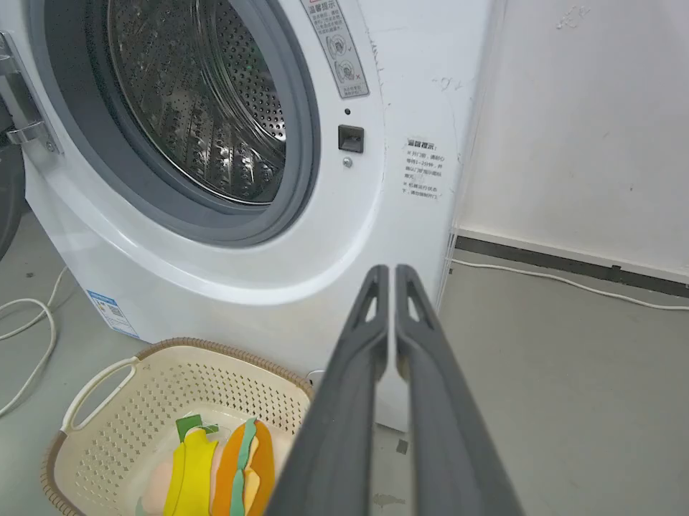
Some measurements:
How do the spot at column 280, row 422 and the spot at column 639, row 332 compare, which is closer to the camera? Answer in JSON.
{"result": "spot at column 280, row 422"}
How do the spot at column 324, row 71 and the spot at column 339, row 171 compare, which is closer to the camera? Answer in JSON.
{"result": "spot at column 324, row 71"}
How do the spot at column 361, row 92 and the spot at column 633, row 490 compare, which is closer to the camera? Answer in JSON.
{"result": "spot at column 361, row 92"}
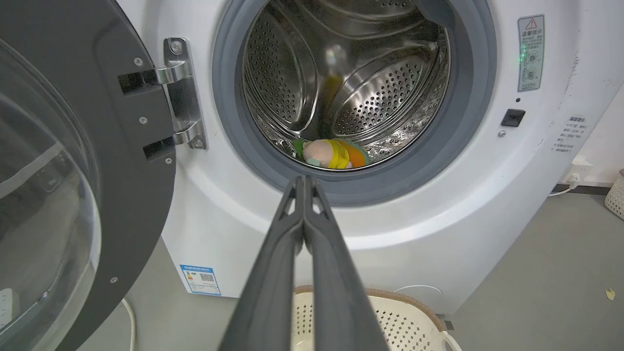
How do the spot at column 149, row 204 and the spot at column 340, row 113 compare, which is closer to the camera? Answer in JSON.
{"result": "spot at column 149, row 204"}
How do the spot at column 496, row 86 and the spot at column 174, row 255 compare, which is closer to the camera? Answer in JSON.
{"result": "spot at column 496, row 86"}
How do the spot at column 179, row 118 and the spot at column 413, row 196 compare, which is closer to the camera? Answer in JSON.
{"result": "spot at column 179, row 118"}
